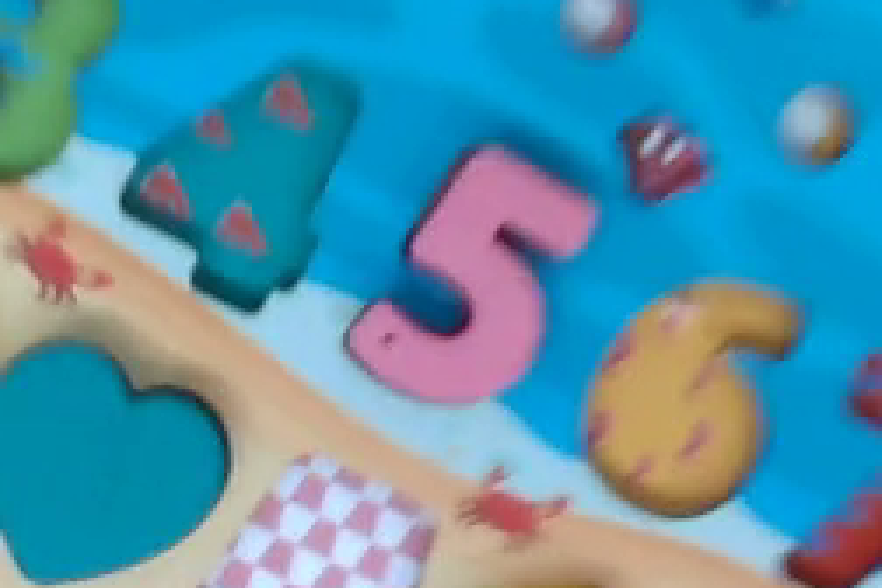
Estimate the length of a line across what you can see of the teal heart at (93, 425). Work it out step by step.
Actual size ≈ 3.4 cm
Edge pixels: (67, 345), (139, 561)
Apparent size = √((139 − 67)² + (561 − 345)²) = 228 px
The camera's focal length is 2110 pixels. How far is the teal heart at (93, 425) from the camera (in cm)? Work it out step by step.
Distance = focal length × actual size ÷ apparent size = 2110 × 3.4 ÷ 228 = 31.5 cm
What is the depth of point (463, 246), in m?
0.33
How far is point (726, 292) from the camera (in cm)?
33.6
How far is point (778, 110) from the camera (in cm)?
33.7
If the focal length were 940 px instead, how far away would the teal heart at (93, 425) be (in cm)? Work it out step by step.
Distance = focal length × actual size ÷ apparent size = 940 × 3.4 ÷ 228 = 14.0 cm
